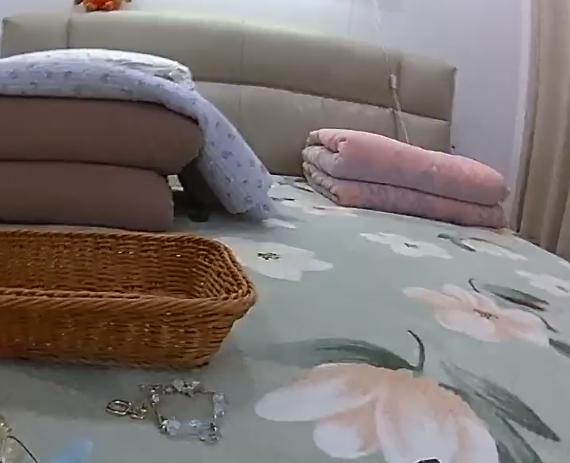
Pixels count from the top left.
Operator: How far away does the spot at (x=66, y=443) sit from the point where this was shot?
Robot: 0.238 metres
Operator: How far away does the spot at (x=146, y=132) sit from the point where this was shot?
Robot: 0.783 metres
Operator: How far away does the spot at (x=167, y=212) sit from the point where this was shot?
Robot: 0.796 metres
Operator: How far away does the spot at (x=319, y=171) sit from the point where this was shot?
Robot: 1.653 metres
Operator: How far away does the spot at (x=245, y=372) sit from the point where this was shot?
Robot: 0.359 metres
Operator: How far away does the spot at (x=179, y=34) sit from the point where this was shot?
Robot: 1.767 metres
